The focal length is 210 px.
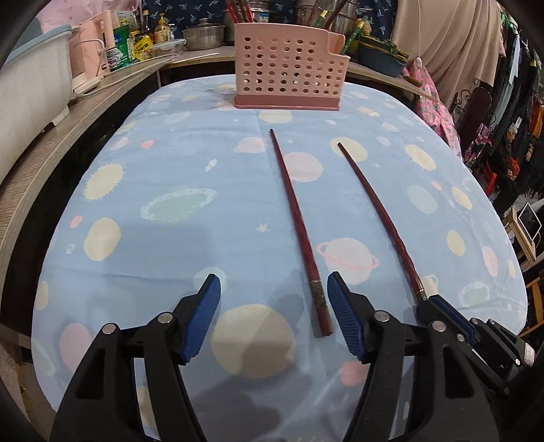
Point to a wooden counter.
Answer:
(68, 112)

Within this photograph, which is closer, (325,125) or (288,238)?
(288,238)

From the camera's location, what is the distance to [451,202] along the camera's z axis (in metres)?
0.209

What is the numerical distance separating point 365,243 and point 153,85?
687 mm

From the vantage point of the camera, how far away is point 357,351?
0.217ft

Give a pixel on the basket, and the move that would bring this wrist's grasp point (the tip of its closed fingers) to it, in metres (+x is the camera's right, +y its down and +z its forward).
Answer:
[289,78], offset (0.026, -0.254, 0.139)

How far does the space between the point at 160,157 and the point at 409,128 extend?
1.452 feet

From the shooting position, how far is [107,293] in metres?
0.122

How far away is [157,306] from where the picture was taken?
0.124 metres

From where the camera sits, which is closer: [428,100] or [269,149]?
[269,149]

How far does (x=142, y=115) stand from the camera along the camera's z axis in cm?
29.4

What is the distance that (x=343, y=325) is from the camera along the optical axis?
88mm

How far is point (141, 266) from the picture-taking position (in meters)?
0.140

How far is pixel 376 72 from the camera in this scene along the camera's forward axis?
611 millimetres

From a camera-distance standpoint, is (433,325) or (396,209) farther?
(396,209)

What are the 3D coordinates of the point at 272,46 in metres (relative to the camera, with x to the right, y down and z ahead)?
(-0.001, -0.251, 0.223)

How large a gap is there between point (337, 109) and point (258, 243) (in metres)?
0.299

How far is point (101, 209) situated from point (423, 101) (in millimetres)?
1198

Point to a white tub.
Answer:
(31, 85)

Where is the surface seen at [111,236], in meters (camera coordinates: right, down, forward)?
(-0.151, 0.015, 0.152)
